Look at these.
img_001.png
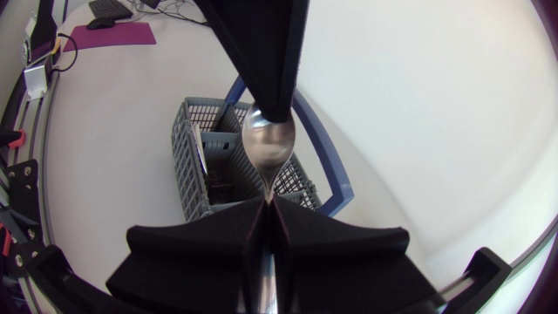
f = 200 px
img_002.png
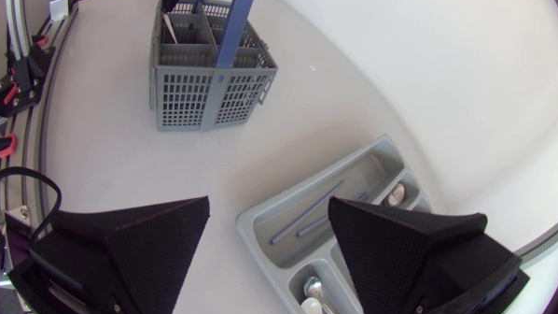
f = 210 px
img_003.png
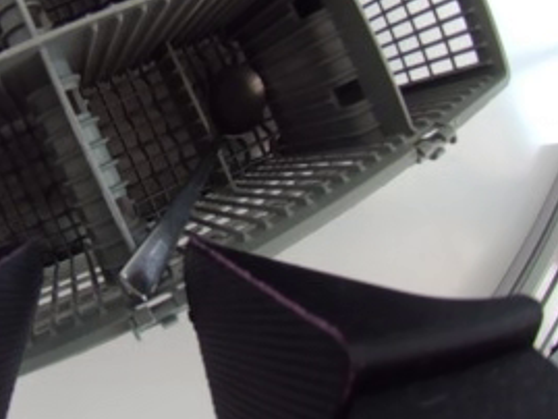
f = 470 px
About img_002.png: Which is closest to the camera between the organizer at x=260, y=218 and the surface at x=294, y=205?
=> the organizer at x=260, y=218
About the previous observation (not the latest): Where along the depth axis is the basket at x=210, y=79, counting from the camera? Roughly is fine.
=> 227mm
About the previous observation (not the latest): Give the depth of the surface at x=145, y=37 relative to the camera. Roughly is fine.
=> 345mm
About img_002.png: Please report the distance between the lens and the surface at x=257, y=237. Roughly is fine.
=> 253mm
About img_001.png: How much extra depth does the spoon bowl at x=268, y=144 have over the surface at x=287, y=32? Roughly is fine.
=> 25mm
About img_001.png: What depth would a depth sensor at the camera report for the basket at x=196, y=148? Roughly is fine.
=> 226mm
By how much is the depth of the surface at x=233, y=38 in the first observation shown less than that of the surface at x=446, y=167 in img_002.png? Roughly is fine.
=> 474mm
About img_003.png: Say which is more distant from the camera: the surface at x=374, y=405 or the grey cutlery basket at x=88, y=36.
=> the grey cutlery basket at x=88, y=36
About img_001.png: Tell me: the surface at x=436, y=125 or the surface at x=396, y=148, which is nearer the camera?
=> the surface at x=436, y=125
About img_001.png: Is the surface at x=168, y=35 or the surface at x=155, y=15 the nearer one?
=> the surface at x=168, y=35
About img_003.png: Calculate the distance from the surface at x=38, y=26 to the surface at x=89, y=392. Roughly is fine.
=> 192mm
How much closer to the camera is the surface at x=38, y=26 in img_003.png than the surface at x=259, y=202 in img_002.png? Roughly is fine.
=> 173mm
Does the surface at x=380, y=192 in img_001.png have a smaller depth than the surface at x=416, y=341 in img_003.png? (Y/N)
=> N
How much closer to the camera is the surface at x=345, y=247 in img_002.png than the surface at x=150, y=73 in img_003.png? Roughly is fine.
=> 124mm
